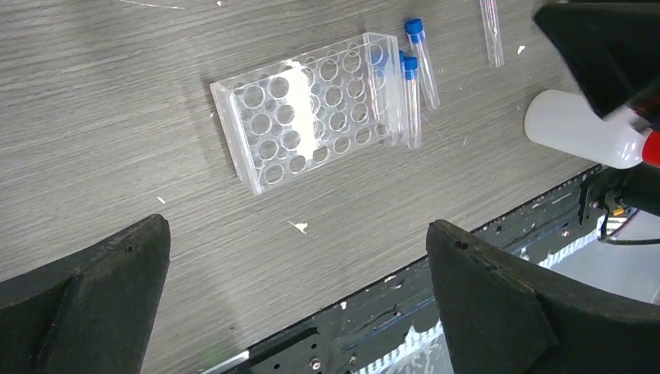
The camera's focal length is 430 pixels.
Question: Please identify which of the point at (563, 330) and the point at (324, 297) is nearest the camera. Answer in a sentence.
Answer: The point at (563, 330) is in front.

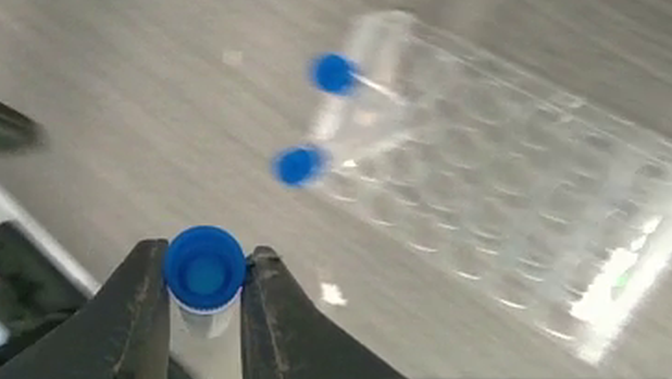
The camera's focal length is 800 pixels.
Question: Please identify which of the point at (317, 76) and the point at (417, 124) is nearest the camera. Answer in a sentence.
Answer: The point at (317, 76) is in front.

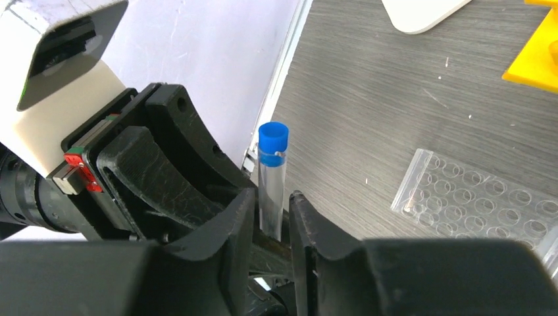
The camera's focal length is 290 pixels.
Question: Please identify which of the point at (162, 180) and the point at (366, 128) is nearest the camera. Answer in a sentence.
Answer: The point at (162, 180) is in front.

